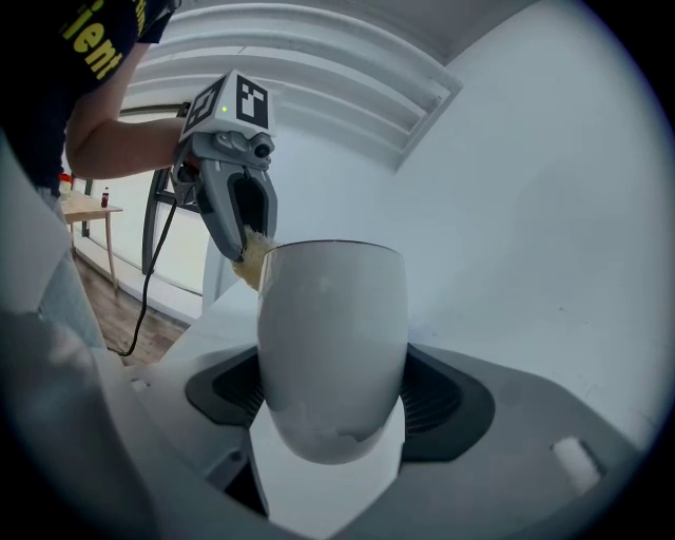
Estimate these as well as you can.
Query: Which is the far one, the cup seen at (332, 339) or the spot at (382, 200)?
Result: spot at (382, 200)
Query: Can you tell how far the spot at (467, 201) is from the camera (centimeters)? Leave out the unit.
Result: 41.5
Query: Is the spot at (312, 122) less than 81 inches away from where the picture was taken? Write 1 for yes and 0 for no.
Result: 1
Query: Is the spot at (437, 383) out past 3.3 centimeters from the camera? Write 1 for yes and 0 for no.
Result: 1
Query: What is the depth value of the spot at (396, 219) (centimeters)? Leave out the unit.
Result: 84.5
